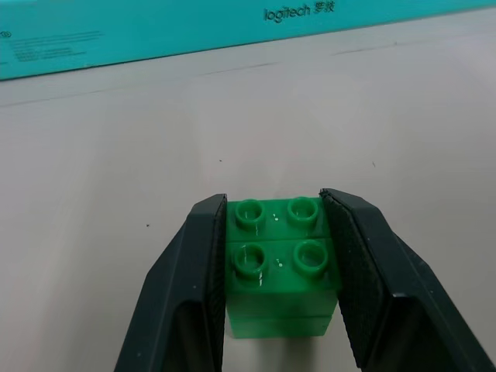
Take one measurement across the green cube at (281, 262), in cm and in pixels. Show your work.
Physical size ≈ 4.1 cm
Opposite edges: (280, 199), (284, 336)
Size in the image = √((284 - 280)² + (336 - 199)²) = 137 px
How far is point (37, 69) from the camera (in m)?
0.20
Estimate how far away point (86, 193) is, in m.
0.14
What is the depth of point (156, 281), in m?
0.06
